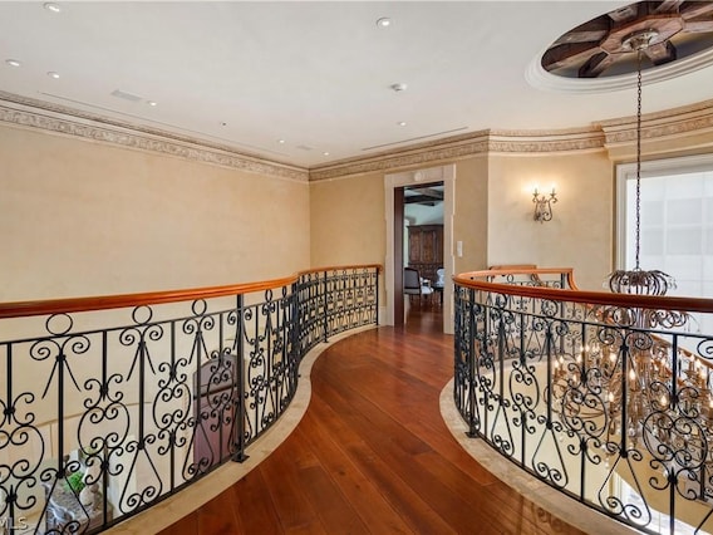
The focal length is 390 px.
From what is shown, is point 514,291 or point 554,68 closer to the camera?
point 514,291

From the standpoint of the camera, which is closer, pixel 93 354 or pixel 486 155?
pixel 93 354

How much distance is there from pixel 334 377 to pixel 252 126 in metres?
3.43

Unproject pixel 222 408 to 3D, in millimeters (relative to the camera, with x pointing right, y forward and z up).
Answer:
(-847, 2426, -892)

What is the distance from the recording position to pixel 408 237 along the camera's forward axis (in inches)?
467

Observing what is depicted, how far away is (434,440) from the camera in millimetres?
2737

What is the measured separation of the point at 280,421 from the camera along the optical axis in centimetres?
299

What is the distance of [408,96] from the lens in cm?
422

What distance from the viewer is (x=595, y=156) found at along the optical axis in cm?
545

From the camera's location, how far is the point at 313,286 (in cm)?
504

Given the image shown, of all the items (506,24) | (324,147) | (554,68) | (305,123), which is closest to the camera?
(506,24)

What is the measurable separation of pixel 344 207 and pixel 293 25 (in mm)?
4466

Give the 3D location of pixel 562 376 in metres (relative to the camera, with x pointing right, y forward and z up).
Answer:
(1.65, 3.21, -0.87)

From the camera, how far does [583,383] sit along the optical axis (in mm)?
2136

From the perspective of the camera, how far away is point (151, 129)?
205 inches

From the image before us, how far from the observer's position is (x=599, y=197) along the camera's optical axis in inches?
214

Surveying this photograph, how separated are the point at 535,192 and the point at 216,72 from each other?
444cm

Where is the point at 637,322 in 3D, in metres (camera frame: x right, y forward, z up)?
(2.27, 3.26, -0.44)

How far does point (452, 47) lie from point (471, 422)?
116 inches

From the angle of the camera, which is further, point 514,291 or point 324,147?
point 324,147

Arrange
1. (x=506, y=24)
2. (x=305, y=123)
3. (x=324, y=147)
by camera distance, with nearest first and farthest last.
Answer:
(x=506, y=24)
(x=305, y=123)
(x=324, y=147)

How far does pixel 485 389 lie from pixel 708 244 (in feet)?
13.3

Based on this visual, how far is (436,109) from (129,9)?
322cm
